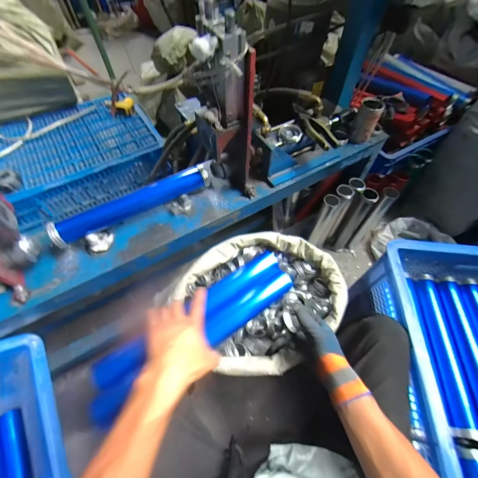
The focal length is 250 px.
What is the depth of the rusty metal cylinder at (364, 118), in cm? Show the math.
Opposite edges: (377, 98), (355, 143)
Real size across the line of sight ≈ 14.6 cm
Apparent size = √((377 - 355)² + (143 - 98)²) = 50 px
Depth = focal length × real size / apparent size = 250 × 14.6 / 50 = 73.0 cm
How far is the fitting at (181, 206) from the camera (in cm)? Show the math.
Opposite edges: (170, 213), (191, 200)
Real size across the line of sight ≈ 6.0 cm
Apparent size = √((191 - 170)² + (213 - 200)²) = 25 px
Depth = focal length × real size / apparent size = 250 × 6.0 / 25 = 60.0 cm
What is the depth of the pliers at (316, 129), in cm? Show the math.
Opposite edges: (293, 105), (338, 146)
Real size across the line of sight ≈ 16.5 cm
Apparent size = √((338 - 293)² + (146 - 105)²) = 61 px
Depth = focal length × real size / apparent size = 250 × 16.5 / 61 = 67.6 cm
